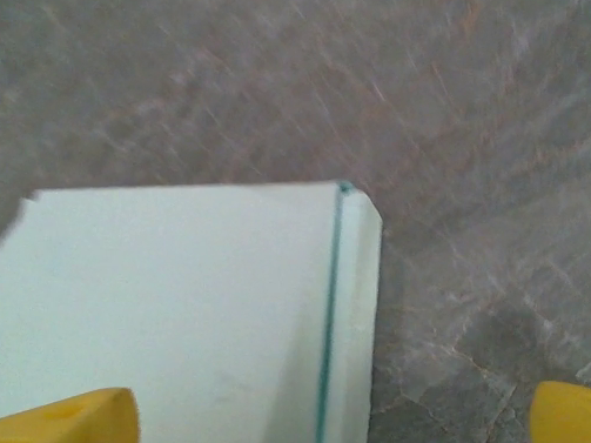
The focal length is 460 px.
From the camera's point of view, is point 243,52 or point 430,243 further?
point 243,52

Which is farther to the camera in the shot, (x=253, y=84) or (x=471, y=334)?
(x=253, y=84)

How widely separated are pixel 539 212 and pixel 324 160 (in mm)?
91

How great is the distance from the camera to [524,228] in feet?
0.54

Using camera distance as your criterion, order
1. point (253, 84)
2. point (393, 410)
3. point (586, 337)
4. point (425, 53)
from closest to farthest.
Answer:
point (586, 337) < point (393, 410) < point (425, 53) < point (253, 84)

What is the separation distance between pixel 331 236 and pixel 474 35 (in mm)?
114

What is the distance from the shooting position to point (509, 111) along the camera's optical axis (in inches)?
6.95

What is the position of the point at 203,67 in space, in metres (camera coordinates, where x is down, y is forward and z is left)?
(-0.081, 0.247, 0.048)

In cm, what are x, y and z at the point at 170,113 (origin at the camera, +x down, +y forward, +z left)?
(-5.7, 24.9, 6.5)

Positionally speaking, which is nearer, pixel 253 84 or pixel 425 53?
pixel 425 53

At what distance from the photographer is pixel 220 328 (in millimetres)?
140

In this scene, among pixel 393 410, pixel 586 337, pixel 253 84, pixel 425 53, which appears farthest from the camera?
pixel 253 84

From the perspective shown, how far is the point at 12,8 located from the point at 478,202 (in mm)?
338

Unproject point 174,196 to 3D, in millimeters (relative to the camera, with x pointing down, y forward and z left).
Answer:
(-9, 177, 45)

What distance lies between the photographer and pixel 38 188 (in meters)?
0.28

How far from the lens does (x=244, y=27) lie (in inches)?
9.55

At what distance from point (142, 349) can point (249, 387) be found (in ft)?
0.13

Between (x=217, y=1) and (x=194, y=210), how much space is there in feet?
0.47

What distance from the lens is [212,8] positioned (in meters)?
0.26

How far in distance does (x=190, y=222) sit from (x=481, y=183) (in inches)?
4.36

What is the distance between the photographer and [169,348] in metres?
0.14

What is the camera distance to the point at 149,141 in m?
0.25

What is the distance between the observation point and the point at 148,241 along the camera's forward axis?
170mm
